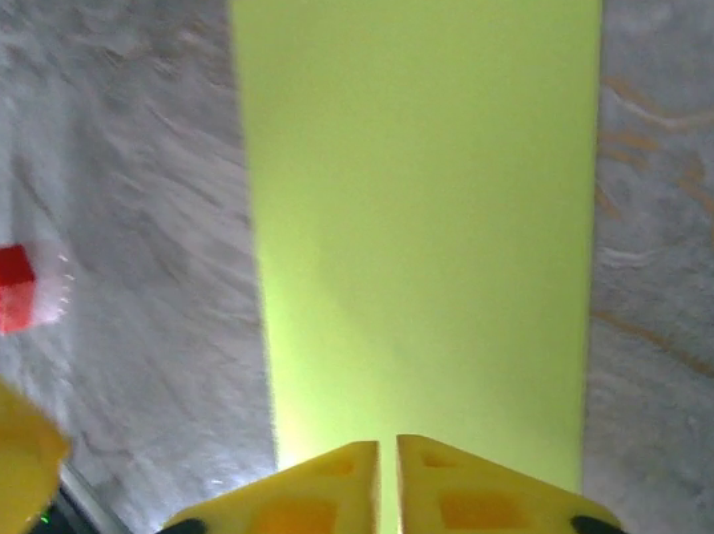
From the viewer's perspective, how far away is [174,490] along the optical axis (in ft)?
0.827

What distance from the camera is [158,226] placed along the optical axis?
0.204 meters

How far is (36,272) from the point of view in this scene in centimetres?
35.1

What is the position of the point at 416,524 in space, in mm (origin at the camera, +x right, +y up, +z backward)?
(7, -31, -63)

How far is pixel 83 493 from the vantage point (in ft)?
1.266

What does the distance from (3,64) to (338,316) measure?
0.956 ft

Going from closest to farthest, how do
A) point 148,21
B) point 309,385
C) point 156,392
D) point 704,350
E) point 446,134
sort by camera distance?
point 704,350
point 446,134
point 309,385
point 148,21
point 156,392

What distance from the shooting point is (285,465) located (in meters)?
0.173

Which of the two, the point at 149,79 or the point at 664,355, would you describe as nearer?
the point at 664,355

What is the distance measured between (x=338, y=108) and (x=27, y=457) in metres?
0.117

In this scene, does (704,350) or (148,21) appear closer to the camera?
(704,350)

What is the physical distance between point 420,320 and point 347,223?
0.030m

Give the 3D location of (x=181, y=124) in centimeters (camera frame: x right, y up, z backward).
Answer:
(-5.8, 4.8, -17.5)

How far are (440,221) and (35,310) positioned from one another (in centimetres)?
36.0

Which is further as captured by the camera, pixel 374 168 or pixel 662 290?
pixel 374 168

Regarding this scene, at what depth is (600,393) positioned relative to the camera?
9.0cm

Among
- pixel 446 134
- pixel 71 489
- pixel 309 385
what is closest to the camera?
pixel 446 134

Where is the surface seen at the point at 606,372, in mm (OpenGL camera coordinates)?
(44, -18, -88)

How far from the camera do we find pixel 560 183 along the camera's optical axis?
0.087 meters

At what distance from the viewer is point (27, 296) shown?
1.178ft

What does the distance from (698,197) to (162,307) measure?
0.641 feet

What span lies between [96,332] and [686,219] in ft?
0.943

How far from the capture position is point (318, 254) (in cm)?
13.8
